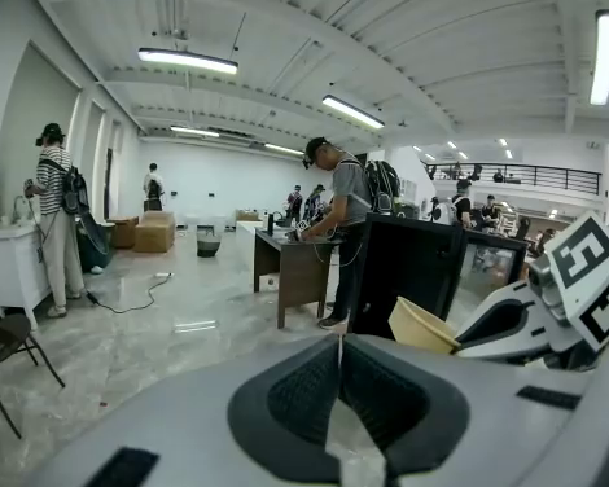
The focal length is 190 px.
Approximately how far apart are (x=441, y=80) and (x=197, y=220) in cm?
649.2

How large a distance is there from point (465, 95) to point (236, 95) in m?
3.512

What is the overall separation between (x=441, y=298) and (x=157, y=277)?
9.592ft

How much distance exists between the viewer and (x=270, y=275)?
2296 millimetres

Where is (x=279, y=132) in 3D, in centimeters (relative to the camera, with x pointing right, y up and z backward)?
(-74.7, 298.9, -492.3)

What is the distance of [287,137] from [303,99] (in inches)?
81.26

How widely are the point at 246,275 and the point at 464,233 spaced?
105.26 inches

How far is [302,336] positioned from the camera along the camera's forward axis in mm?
1544

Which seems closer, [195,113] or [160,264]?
[160,264]

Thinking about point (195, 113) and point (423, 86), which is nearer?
point (423, 86)

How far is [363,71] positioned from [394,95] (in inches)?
28.08

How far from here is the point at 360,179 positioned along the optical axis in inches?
52.06

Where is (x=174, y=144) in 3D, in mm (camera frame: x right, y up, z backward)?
(-3887, 2845, -4982)

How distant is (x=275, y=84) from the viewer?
268.0 centimetres

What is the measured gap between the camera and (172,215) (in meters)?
3.834

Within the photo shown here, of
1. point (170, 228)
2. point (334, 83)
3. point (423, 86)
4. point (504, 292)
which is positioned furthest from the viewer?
point (170, 228)

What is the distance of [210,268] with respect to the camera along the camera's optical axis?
281.1cm

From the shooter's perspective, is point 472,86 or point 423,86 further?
point 423,86

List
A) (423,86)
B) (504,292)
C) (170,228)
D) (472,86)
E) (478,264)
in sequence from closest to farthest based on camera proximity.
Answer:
(504,292), (478,264), (472,86), (423,86), (170,228)

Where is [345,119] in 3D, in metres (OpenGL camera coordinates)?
(0.799, 2.640, -3.674)

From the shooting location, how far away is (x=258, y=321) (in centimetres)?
170.1

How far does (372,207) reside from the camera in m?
1.402

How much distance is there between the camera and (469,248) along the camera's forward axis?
47.6 cm
